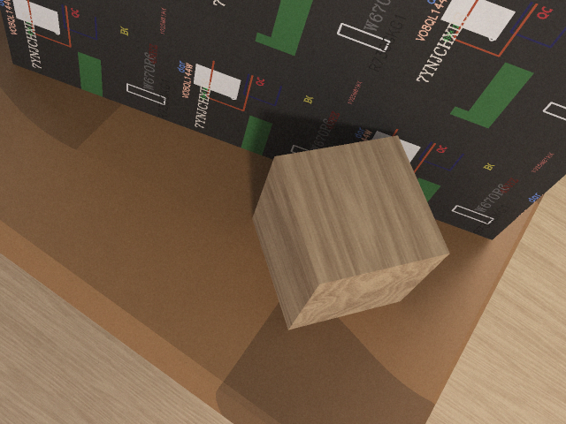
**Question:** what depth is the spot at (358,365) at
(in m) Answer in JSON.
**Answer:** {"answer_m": 0.22}

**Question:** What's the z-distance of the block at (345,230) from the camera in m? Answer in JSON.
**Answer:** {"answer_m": 0.19}

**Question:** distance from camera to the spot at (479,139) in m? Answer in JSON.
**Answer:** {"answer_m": 0.20}

